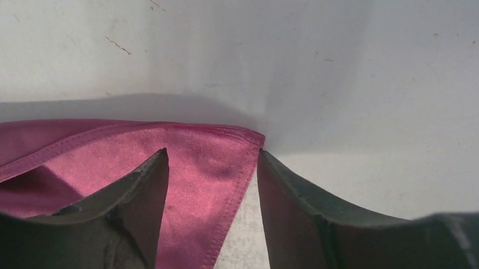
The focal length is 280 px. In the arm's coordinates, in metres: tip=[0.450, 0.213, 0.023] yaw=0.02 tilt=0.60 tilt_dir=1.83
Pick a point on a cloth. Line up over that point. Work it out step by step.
Cloth: at (21, 167)
Spot straight below the gripper: (214, 151)
Gap right in the image ≈ -0.104 m
Gap up in the image ≈ -0.008 m
Image right, in the arm's axes = (cos(yaw), sin(yaw)) = (cos(0.02), sin(0.02)) = (1.000, 0.020)
Image up, in the arm's axes = (-sin(yaw), cos(yaw)) = (-0.020, 1.000)
Move = gap right · image right + gap up · image up = -0.104 · (1.000, 0.020) + (-0.008) · (-0.020, 1.000) = (-0.104, -0.010) m
Target = tip + move = (0.450, 0.213) + (-0.104, -0.010) = (0.346, 0.203) m
Length of the move = √((-0.104)² + (-0.010)²) = 0.104 m
Lined up already (within 0.02 m)? 0.104 ≥ 0.02, so no
